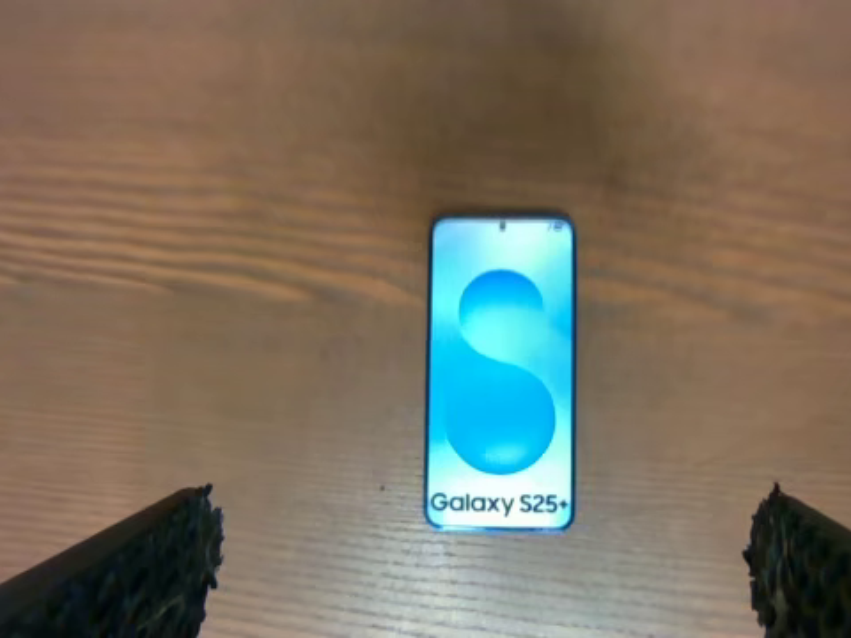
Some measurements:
With respect to the gripper tips, the lateral displacement of the phone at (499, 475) is 0.004 metres right.
Depth-wise, along the approach, the phone lies in front of the fingers by 0.151 metres.
